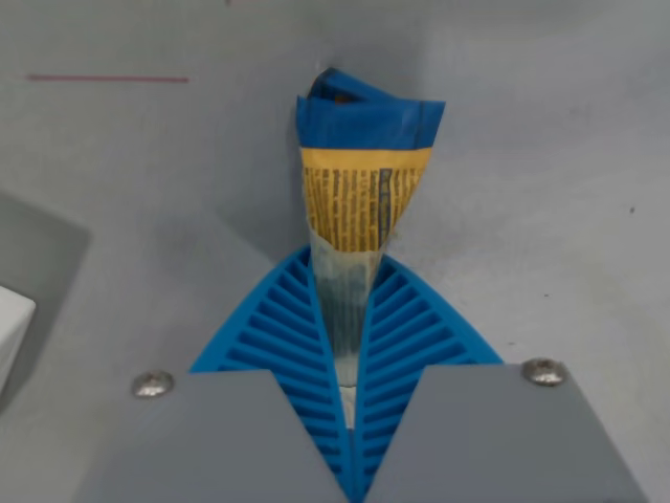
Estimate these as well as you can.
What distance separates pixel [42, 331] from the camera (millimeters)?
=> approximately 218 mm
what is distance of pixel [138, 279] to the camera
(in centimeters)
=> approximately 21.0 cm
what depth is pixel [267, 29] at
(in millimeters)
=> approximately 178 mm
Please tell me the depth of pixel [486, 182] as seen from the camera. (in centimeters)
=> approximately 19.8 cm
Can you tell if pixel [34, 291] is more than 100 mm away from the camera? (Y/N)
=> Y
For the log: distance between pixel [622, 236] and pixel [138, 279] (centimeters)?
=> approximately 15.9 cm
